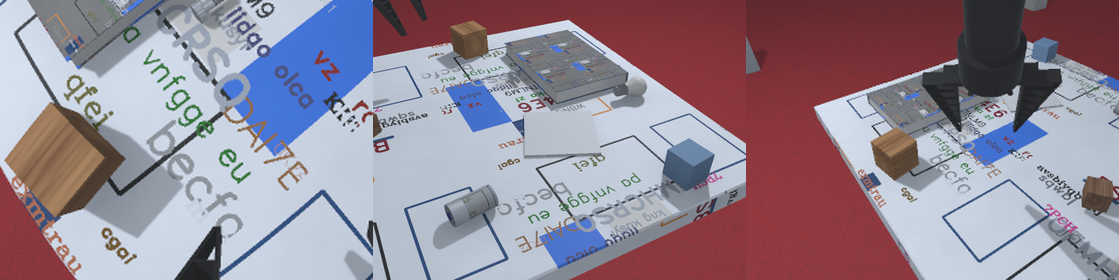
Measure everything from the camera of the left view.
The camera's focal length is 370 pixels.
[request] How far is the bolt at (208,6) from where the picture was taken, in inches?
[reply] I'd say 9.3 inches.
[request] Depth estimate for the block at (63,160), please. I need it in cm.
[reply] It's roughly 20.3 centimeters from the lens.
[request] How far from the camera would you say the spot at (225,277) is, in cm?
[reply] Around 23.6 centimeters.
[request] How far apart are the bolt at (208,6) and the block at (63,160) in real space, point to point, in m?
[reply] About 0.135 meters.
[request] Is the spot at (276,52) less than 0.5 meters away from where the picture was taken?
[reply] yes
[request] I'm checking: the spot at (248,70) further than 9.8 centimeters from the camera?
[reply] yes
